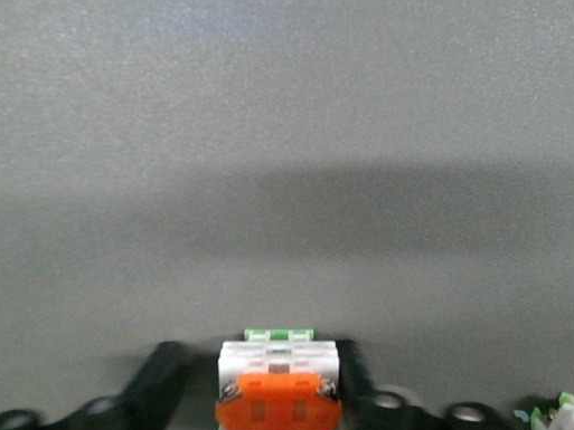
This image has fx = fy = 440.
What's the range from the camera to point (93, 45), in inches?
Roughly 5.2 in

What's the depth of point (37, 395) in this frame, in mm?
Roughly 155 mm

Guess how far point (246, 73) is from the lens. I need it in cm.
Roughly 13.3 cm

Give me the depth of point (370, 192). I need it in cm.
Roughly 14.1 cm

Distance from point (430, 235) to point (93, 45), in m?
Roughly 0.122 m

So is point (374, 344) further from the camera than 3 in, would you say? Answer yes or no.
Yes

